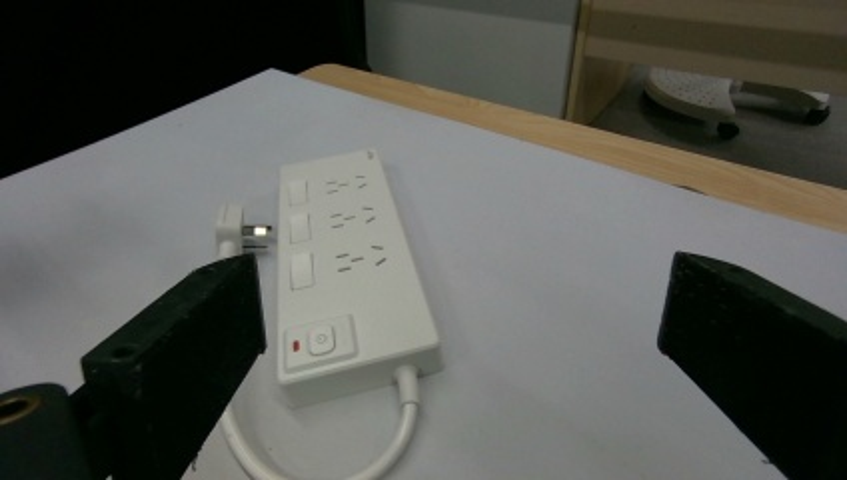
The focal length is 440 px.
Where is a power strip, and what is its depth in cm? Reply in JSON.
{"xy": [356, 325], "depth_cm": 23.8}
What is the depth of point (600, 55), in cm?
134.0
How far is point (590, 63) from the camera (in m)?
1.428
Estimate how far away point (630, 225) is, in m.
0.320
